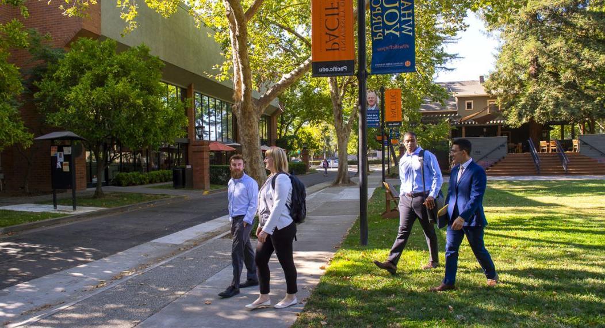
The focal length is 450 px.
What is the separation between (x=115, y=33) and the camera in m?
20.1

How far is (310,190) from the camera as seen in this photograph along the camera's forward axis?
2262 centimetres

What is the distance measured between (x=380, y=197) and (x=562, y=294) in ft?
42.1

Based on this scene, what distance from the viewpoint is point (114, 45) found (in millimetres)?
17156

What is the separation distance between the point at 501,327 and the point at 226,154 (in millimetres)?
35585

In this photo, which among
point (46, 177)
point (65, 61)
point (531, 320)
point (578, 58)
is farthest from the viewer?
point (578, 58)

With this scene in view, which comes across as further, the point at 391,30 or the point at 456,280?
the point at 391,30

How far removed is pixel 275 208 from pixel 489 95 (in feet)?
147

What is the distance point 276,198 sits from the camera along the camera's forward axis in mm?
4449

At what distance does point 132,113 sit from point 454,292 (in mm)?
13413

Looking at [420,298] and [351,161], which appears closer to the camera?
[420,298]

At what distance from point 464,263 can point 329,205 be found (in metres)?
9.14

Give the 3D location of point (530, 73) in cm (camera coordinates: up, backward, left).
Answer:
(680, -3406, -1711)

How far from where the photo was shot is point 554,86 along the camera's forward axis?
1292 inches

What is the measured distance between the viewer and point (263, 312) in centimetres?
465

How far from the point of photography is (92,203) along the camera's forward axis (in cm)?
1508

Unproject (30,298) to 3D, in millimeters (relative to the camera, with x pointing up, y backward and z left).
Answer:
(-1642, -5551, 3330)

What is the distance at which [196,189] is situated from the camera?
74.8 feet

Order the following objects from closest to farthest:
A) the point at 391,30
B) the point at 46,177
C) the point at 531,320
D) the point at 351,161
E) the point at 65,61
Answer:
the point at 531,320 → the point at 391,30 → the point at 65,61 → the point at 46,177 → the point at 351,161

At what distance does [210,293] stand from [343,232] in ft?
14.8

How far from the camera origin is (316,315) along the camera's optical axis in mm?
4445

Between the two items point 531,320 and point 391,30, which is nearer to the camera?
point 531,320

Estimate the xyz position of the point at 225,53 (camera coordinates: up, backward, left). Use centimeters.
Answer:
(465, -1917, 327)
